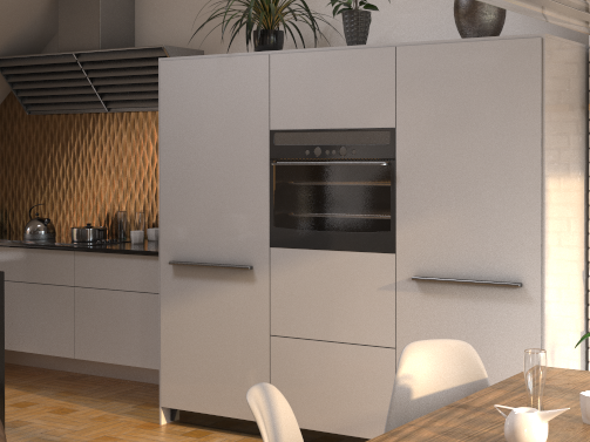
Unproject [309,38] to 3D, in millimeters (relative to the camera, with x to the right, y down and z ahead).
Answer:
(83, -1076, 6093)

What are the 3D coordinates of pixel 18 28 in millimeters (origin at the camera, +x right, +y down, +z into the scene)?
(-1822, -1278, 7059)

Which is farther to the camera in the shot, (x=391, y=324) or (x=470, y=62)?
(x=391, y=324)

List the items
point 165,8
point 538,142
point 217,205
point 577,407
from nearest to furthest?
1. point 577,407
2. point 538,142
3. point 217,205
4. point 165,8

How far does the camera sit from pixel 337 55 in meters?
5.05

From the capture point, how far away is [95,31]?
263 inches

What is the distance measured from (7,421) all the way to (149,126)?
79.6 inches

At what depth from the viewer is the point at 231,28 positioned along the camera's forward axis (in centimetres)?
607

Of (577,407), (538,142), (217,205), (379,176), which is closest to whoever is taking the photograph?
(577,407)

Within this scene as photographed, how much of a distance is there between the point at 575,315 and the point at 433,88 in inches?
49.6

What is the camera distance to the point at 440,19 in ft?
18.3

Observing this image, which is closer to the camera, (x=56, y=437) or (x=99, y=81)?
(x=56, y=437)

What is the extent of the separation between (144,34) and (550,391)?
4.49 meters

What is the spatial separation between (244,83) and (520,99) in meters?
1.54

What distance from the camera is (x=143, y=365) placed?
6148 millimetres

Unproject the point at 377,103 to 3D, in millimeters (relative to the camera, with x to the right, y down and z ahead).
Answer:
(391, -560, 4933)

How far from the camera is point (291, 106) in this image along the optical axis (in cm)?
523

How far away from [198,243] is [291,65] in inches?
43.3

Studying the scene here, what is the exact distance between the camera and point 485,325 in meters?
4.66

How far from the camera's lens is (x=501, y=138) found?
15.0 ft

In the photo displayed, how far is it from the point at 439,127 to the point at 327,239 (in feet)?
2.70

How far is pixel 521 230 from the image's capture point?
4536 mm

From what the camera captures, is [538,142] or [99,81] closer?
[538,142]
